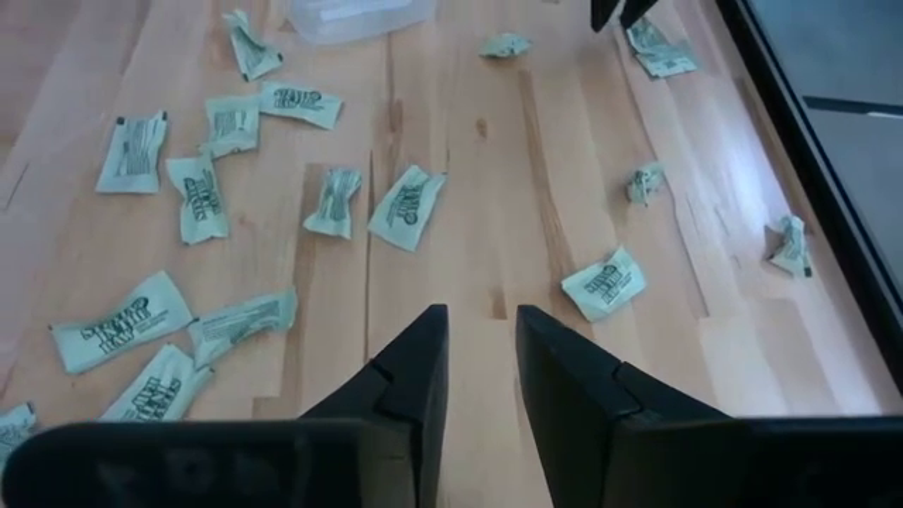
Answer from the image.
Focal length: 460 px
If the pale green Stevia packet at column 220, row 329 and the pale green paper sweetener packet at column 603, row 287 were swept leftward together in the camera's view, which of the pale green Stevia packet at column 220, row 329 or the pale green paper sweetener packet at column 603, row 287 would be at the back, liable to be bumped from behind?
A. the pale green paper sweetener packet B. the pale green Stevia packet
A

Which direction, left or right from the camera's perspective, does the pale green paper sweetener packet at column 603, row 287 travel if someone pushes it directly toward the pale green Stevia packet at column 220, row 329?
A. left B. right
A

